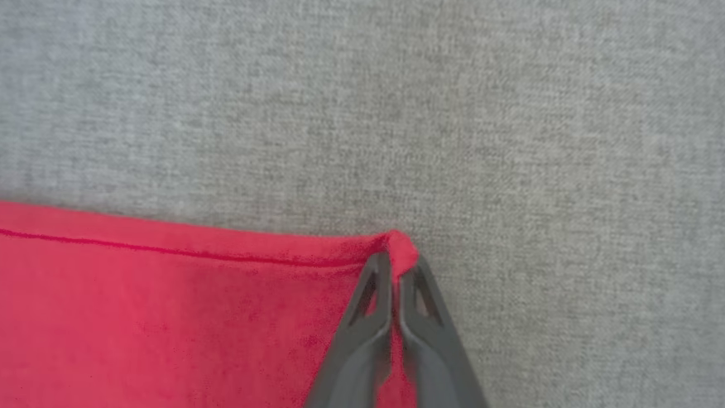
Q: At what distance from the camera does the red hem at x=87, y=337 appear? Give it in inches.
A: About 3.9 inches.
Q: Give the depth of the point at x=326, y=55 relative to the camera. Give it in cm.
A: I'd say 9.9 centimetres.
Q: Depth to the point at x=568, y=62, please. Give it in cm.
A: Estimated at 9.2 centimetres.
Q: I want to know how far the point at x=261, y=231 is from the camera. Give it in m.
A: 0.100 metres from the camera.
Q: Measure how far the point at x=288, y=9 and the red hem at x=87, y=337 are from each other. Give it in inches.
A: Approximately 3.6 inches.
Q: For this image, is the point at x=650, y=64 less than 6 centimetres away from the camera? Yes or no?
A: No
